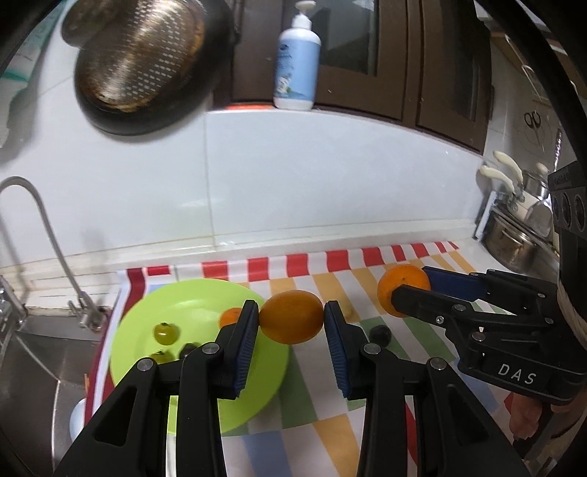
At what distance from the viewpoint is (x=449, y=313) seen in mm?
99

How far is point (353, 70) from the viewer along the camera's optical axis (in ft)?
0.99

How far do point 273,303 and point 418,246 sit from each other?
1.417 ft

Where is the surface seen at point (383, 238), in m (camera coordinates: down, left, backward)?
(-0.022, -0.181, -0.414)

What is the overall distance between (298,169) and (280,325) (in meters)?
0.25

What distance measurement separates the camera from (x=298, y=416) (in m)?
0.18

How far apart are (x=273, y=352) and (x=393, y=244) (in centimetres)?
32.8

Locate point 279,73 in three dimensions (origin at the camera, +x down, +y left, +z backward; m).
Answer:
(-0.243, 0.016, -0.241)

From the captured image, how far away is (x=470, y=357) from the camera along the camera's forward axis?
67 mm

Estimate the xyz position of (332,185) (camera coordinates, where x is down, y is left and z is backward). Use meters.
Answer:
(-0.101, -0.066, -0.342)

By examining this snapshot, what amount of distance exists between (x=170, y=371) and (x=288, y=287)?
0.893ft

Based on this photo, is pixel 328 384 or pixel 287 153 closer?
pixel 328 384

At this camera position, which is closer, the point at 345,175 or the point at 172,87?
the point at 172,87

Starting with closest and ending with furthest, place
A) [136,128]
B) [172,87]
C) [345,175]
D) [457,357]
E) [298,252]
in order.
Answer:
1. [172,87]
2. [136,128]
3. [457,357]
4. [345,175]
5. [298,252]

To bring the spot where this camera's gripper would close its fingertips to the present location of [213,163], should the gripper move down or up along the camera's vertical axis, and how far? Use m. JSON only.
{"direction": "up", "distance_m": 0.149}

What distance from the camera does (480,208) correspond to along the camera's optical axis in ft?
1.64

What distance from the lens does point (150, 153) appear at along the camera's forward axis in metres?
0.24

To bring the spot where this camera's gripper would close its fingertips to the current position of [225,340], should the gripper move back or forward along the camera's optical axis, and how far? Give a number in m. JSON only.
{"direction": "back", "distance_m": 0.042}

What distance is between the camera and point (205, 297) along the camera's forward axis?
0.949 feet

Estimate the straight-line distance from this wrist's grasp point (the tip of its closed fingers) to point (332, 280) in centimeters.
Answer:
23.6

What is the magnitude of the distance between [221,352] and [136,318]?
0.798ft

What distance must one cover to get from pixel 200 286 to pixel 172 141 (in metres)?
0.20

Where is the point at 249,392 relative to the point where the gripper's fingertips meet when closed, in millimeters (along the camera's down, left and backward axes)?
(105, 40, -56)

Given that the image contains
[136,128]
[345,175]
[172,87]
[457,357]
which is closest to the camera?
[172,87]

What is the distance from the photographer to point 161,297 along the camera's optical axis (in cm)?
27.3

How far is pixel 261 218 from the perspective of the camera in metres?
0.34
